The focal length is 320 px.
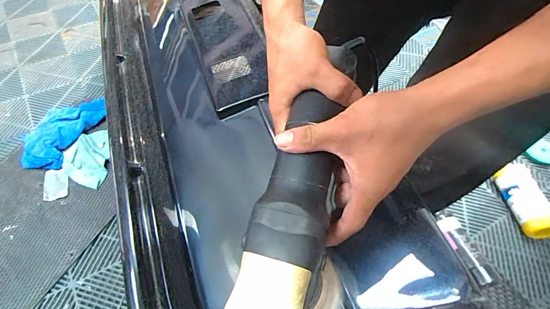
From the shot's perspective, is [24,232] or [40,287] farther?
[24,232]

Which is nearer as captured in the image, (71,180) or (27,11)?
(71,180)

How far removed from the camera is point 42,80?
3.702 feet

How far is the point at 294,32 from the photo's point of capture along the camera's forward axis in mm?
318

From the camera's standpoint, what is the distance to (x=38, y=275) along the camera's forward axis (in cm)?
71.8

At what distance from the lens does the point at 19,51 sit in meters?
1.204

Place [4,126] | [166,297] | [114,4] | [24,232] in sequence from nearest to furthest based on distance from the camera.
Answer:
[166,297], [114,4], [24,232], [4,126]

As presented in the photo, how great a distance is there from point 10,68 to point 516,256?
1.778m

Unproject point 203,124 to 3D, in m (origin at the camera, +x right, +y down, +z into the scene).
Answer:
(-0.114, -0.047, 0.496)

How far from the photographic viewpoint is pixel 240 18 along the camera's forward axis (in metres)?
0.593

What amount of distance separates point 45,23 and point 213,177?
1352mm

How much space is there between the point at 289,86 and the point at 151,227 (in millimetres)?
230

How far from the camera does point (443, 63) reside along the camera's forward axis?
437 mm

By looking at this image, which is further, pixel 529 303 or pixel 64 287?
pixel 529 303

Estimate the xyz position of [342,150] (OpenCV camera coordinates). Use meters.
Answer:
(0.053, -0.003, 0.269)

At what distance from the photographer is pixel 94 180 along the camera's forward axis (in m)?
0.887

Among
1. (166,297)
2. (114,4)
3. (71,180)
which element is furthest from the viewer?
(71,180)

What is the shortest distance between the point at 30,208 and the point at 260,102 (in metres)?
0.776

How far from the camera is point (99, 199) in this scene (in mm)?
856

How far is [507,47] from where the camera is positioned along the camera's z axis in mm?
244

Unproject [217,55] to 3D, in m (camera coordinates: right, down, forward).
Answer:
(-0.100, -0.168, 0.549)

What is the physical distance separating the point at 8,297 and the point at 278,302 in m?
0.819

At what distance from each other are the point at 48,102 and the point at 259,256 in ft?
3.862
